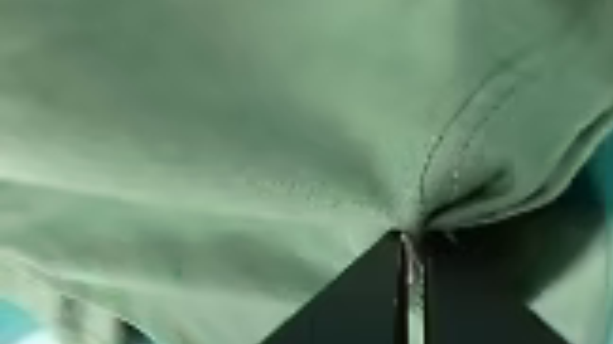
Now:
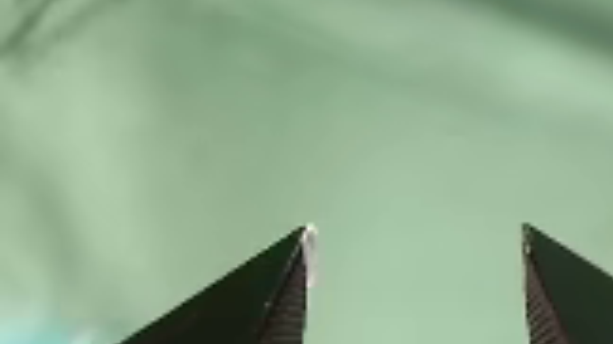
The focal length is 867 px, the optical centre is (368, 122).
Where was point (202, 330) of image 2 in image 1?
on the gripper
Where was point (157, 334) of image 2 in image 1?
on the gripper
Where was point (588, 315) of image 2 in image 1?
on the gripper
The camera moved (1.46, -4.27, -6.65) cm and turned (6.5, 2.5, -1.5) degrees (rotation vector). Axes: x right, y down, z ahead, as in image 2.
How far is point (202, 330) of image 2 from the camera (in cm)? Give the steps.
In image 1: it moves with the camera, so can't triangulate
Estimated depth ≈ 12.1 cm
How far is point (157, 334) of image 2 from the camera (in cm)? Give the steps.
In image 1: it moves with the camera, so can't triangulate
Estimated depth ≈ 11.9 cm
